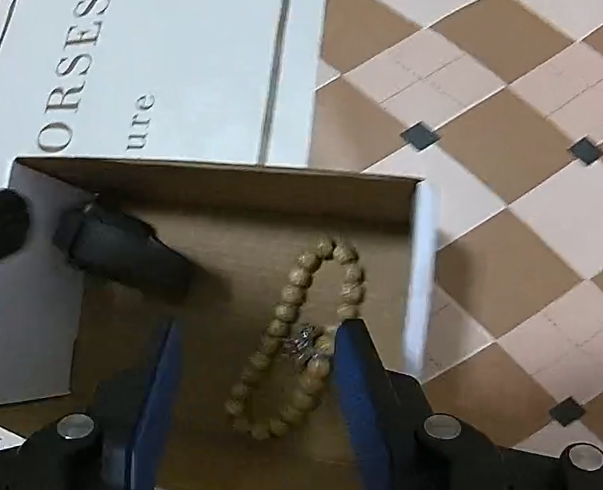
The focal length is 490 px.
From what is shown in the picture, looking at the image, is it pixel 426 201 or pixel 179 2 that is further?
pixel 179 2

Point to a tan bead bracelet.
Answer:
(287, 295)

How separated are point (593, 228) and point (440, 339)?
88 mm

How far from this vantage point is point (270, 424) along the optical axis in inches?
8.53

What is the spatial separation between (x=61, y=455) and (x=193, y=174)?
0.423 ft

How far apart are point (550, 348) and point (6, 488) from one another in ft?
0.682

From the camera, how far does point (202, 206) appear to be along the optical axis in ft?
0.782

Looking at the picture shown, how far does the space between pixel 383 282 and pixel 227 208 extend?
3.21 inches

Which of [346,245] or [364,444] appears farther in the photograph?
[346,245]

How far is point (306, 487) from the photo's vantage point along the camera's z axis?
6.94 inches

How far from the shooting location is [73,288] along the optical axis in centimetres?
24.0

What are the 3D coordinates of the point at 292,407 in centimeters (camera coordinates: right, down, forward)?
(-0.3, 7.4, 21.5)

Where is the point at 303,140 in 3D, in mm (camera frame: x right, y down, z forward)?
(1, -51, 237)

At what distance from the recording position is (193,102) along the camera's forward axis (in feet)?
0.830

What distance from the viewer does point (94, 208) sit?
0.657 ft

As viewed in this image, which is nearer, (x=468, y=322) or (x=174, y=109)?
(x=468, y=322)

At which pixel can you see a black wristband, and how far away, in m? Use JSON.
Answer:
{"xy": [125, 251], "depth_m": 0.205}

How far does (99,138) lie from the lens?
0.865 ft

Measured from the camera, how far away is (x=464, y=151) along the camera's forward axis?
8.61 inches
